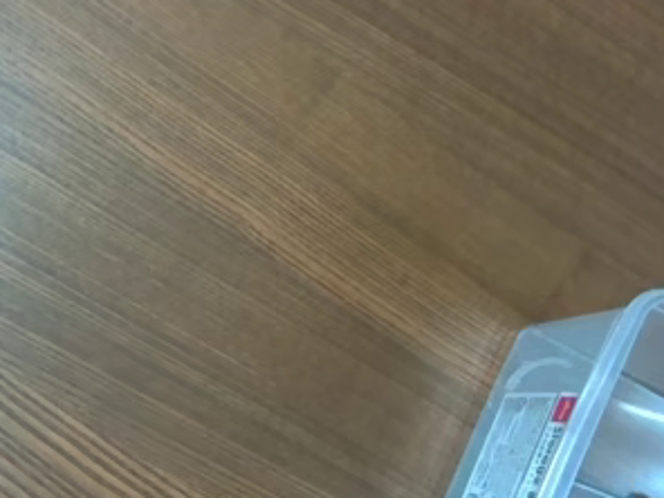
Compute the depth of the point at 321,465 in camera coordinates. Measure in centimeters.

35.8 cm

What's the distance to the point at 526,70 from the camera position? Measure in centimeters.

42.6 cm

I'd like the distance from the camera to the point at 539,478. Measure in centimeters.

29.7 cm

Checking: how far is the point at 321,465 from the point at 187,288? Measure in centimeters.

11.0 cm

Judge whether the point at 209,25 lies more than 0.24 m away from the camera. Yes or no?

yes

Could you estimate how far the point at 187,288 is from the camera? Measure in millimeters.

350 mm

